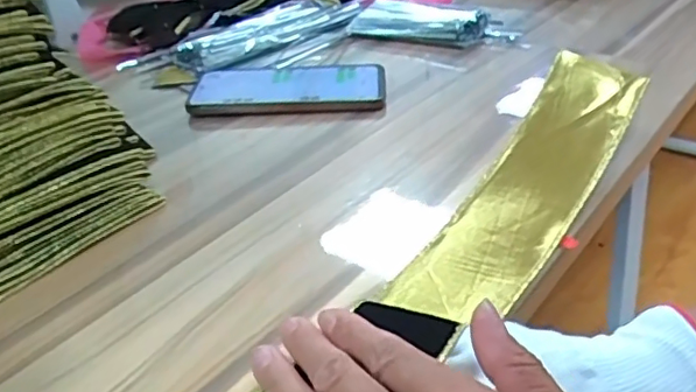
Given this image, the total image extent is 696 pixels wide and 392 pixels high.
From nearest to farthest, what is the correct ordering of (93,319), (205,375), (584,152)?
(205,375)
(93,319)
(584,152)

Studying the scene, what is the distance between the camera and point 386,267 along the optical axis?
1.182 ft

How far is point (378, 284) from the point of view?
0.349m

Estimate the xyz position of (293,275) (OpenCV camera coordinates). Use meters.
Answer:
(-0.030, 0.044, 0.359)

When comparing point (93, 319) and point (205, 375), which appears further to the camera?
point (93, 319)

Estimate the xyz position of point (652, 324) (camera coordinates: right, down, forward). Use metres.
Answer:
(0.134, 0.057, 0.296)

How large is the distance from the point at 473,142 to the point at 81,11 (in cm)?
57.2

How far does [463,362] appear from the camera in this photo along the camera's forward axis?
266 mm

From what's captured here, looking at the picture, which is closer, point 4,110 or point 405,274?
point 405,274

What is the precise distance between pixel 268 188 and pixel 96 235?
11.4cm

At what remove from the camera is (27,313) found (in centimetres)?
34.5

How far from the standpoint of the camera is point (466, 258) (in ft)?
1.180

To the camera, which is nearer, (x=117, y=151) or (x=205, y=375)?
(x=205, y=375)

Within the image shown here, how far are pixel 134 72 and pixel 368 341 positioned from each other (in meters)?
0.494

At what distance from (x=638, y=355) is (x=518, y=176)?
6.02 inches

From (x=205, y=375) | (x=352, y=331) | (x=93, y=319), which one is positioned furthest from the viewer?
(x=93, y=319)

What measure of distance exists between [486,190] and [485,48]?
27.5cm

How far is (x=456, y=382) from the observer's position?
0.220m

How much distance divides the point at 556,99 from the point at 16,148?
34.8 cm

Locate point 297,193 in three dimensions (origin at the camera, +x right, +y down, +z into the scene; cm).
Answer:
(-3.3, -0.2, 42.9)

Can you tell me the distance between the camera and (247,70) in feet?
1.999

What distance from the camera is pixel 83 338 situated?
12.86 inches

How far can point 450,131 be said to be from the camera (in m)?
0.496
